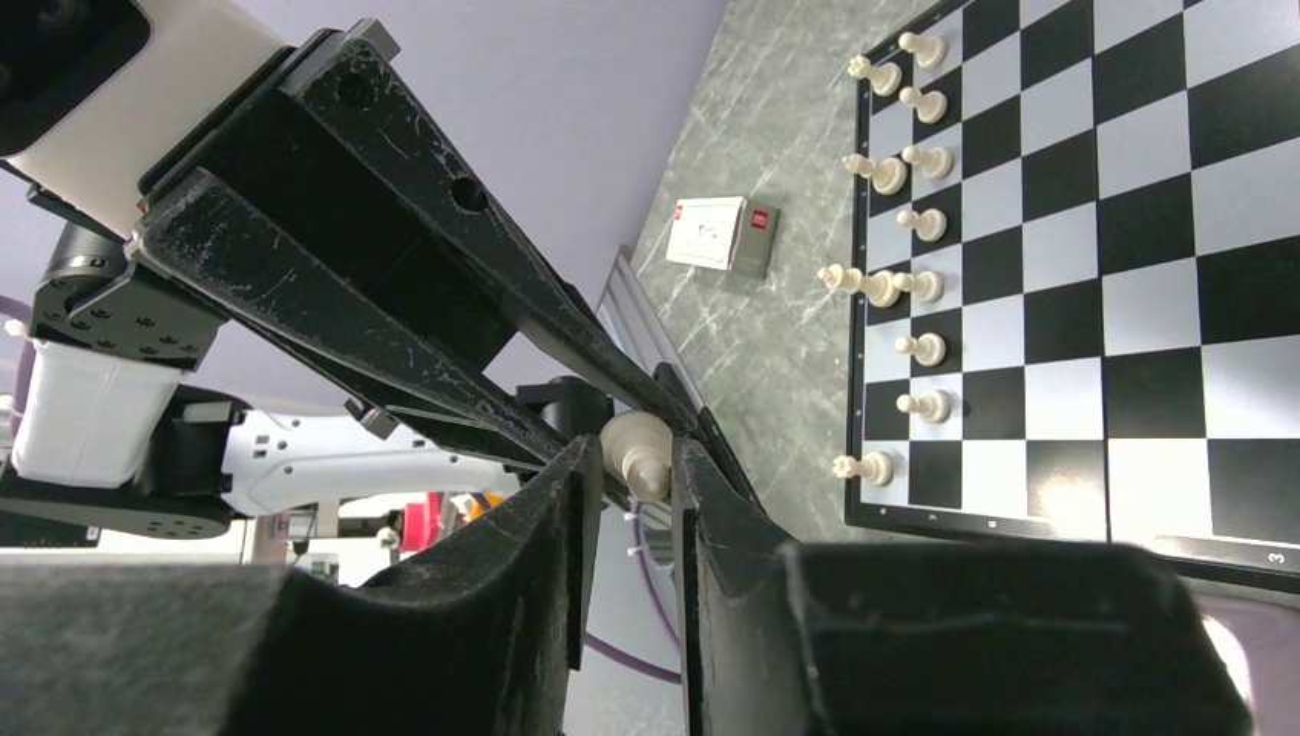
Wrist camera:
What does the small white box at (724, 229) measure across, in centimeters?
approximately 5.4 cm
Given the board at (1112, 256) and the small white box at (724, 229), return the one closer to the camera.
the board
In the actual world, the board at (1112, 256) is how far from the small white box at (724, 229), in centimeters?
approximately 27.4 cm
